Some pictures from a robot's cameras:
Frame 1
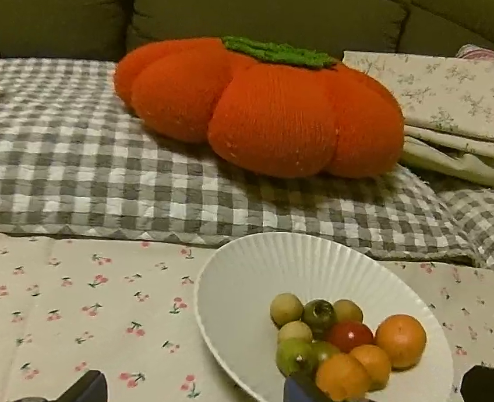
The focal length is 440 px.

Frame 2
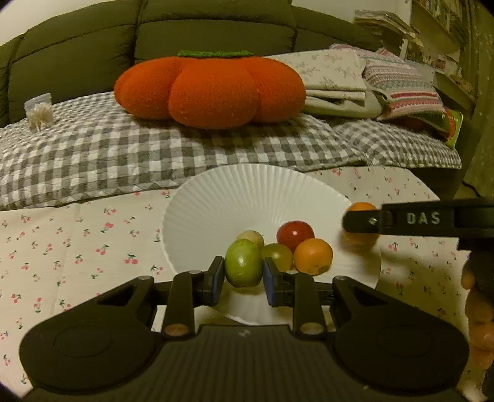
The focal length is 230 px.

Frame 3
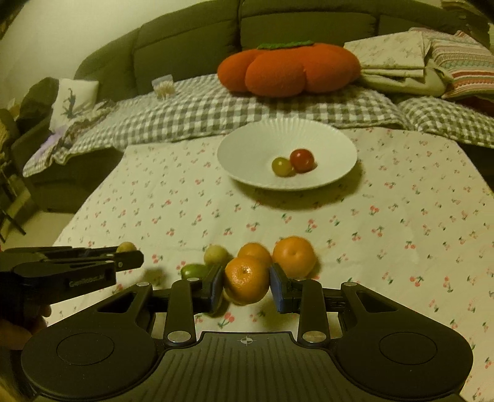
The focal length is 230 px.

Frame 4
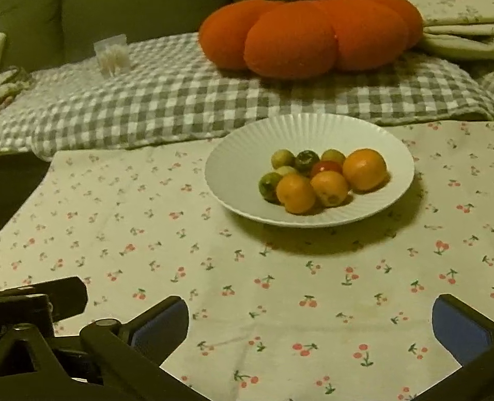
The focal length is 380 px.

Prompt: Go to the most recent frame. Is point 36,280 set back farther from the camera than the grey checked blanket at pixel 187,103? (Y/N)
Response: N

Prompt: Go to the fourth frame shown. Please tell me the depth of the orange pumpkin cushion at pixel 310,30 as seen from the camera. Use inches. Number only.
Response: 18

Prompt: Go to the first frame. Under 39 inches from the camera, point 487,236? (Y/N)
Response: Y

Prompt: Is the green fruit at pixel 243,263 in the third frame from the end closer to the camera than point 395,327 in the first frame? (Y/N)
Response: Y

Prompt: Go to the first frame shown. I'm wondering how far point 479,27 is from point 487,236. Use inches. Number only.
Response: 27

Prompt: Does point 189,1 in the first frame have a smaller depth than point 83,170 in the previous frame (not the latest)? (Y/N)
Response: N

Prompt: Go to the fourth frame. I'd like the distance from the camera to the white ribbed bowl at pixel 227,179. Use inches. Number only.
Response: 15

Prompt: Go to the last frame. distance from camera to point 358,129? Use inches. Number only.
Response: 17

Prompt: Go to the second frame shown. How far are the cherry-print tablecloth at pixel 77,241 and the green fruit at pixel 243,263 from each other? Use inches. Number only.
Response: 8

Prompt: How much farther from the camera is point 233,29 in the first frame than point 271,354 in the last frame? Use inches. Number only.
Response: 24

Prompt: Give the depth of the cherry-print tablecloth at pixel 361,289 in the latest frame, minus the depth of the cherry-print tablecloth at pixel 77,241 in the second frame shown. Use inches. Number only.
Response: 3

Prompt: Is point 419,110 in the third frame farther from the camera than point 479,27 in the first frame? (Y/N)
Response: N

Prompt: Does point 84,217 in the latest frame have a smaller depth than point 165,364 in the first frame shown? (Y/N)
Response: N

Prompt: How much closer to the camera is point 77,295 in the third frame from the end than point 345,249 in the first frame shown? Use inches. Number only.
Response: 9

